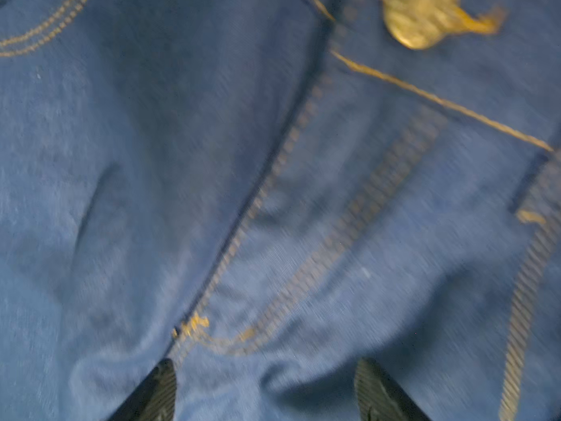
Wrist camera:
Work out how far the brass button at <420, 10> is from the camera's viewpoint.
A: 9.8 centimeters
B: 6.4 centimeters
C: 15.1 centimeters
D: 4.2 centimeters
A
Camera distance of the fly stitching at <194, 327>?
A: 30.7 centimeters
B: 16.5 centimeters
B
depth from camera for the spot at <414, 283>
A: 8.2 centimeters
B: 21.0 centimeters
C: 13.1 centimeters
C
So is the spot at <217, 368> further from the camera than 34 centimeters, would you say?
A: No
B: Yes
A
